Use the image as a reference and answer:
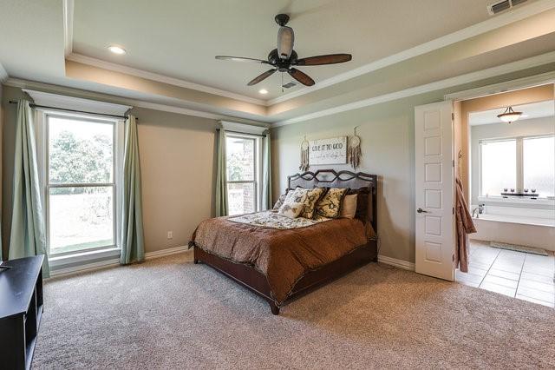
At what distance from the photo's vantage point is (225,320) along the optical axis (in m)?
2.33

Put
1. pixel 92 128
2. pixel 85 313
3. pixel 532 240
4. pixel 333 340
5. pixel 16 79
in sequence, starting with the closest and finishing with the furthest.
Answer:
pixel 333 340, pixel 85 313, pixel 16 79, pixel 92 128, pixel 532 240

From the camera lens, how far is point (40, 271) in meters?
2.26

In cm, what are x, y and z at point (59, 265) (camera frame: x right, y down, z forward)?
(-291, 107, 334)

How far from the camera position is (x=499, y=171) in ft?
20.8

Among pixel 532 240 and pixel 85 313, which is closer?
pixel 85 313

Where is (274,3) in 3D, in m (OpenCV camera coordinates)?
(-0.03, -1.55, 2.13)

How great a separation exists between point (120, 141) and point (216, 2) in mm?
2651

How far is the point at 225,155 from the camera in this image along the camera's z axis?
4816 millimetres

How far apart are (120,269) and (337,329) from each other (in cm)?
311

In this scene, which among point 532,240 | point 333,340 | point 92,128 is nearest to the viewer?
point 333,340

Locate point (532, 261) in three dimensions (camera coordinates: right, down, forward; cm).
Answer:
(388, 117, 380)

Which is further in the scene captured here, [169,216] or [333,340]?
[169,216]

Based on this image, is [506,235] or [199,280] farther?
[506,235]

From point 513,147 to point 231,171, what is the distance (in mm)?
6836

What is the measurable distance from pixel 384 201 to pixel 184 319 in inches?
123

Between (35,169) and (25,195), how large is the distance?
0.33m

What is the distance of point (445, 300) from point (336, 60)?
2.71 meters

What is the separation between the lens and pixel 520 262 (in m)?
3.78

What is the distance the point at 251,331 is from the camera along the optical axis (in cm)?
218

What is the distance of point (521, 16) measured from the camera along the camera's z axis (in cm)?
221

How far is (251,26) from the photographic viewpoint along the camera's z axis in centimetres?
246

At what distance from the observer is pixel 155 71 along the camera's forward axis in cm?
349
